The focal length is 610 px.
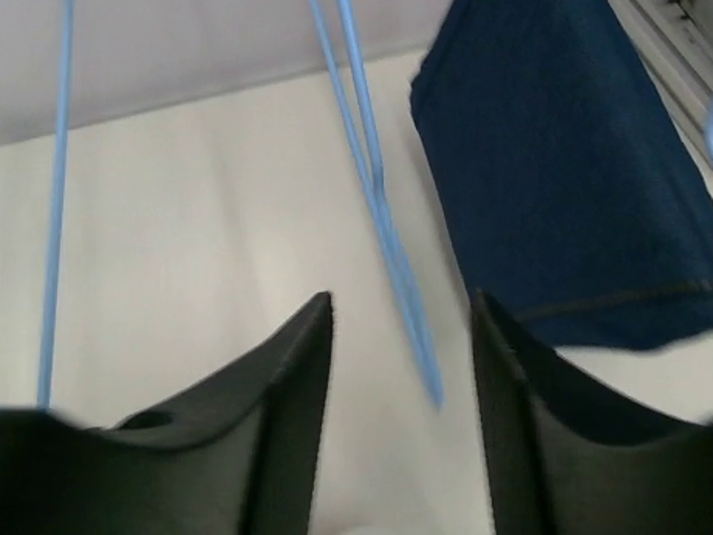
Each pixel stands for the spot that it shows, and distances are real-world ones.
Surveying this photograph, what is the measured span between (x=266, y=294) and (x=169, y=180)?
158mm

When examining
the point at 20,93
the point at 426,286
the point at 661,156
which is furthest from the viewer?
the point at 20,93

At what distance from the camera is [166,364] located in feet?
1.63

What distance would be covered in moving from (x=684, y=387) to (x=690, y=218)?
0.30 m

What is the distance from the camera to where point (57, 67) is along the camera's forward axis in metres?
0.57

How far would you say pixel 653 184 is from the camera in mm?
222

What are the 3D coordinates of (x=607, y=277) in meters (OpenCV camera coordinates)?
(0.103, 0.004, 0.242)

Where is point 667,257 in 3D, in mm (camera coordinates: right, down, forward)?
(115, -4, 214)

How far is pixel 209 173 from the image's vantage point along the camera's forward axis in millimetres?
582

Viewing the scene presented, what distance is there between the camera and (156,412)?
8.2 cm

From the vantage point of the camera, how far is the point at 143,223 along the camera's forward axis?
1.840 feet

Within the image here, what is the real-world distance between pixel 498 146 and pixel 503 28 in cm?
6.1

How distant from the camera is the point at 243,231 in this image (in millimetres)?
549

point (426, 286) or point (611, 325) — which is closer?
point (611, 325)

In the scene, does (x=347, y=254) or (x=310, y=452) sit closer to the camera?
(x=310, y=452)

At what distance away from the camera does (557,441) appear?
6.4cm

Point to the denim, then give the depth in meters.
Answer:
[573, 167], 0.259 meters

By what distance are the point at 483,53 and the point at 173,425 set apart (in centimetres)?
30.0
